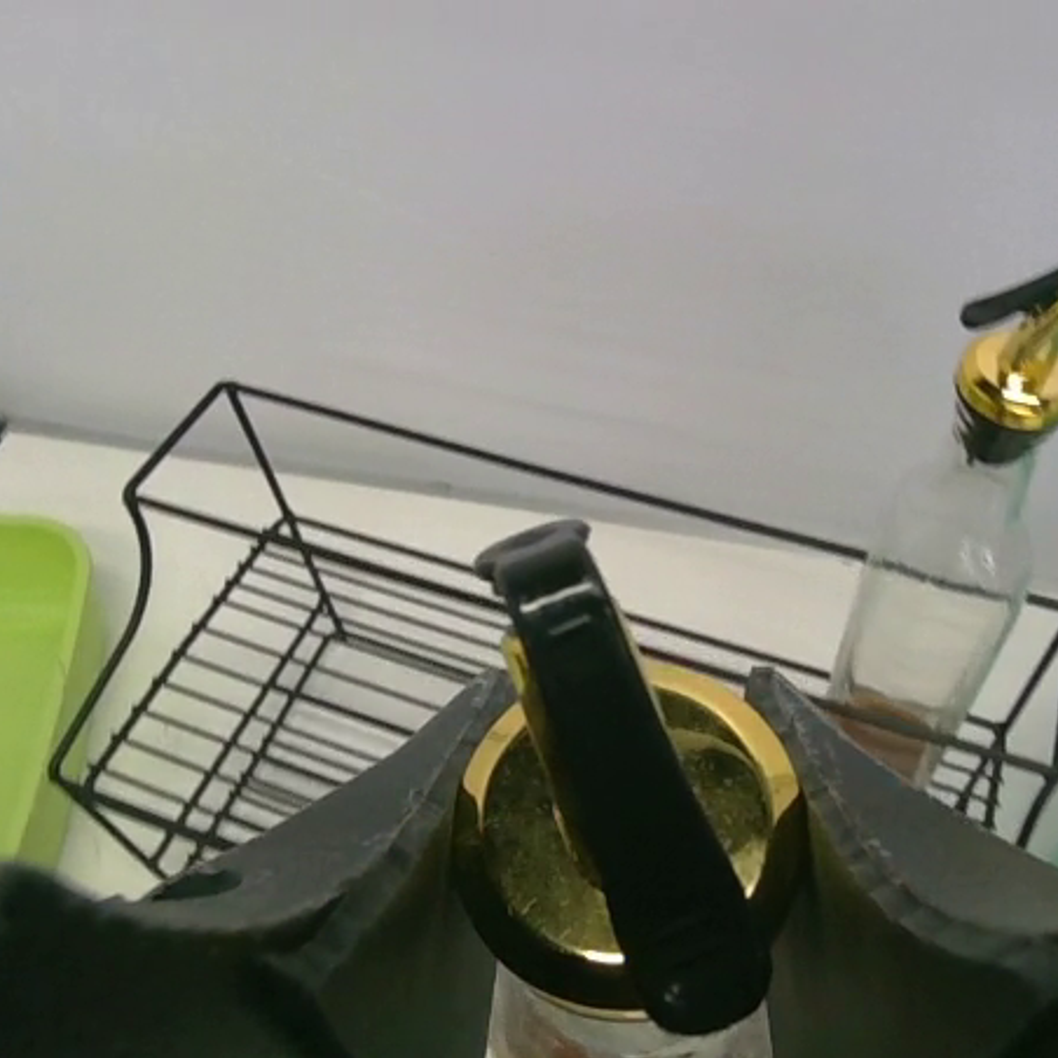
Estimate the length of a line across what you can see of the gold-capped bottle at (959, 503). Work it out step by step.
True span ≈ 4.2 cm
Opposite edges: (904, 482), (1026, 529)
Span in pixels = √((1026 − 904)² + (529 − 482)²) = 131 px
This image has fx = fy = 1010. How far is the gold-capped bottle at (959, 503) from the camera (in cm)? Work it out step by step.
Depth = focal length × true span ÷ span in pixels = 1010 × 4.2 ÷ 131 = 32.4 cm
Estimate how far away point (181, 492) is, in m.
0.80
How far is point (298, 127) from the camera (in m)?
0.58
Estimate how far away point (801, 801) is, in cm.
9.9
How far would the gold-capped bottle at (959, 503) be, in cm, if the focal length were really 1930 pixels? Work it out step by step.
Depth = focal length × true span ÷ span in pixels = 1930 × 4.2 ÷ 131 = 61.9 cm
